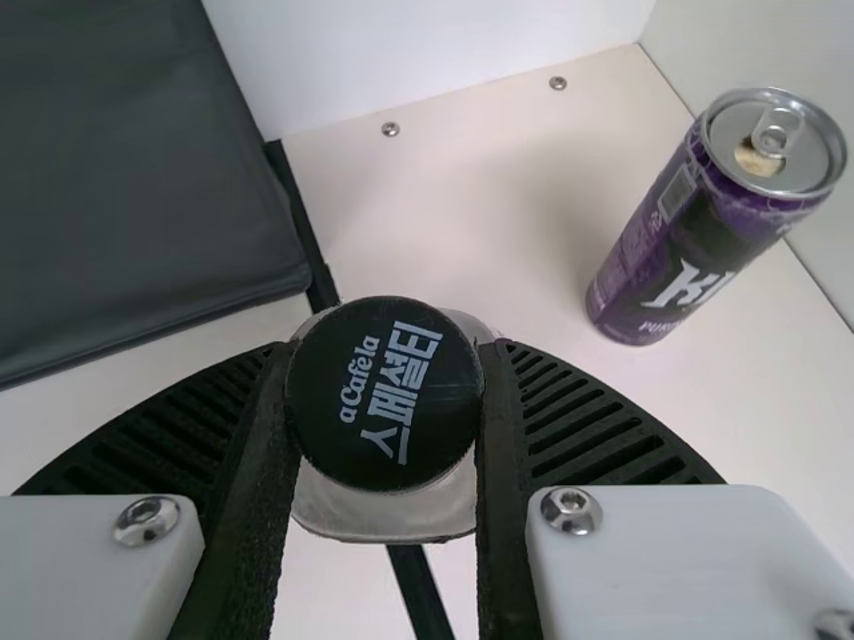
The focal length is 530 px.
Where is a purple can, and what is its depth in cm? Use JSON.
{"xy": [694, 235], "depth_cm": 22.2}
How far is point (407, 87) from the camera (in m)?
0.391
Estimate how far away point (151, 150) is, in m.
0.209
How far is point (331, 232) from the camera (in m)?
0.356
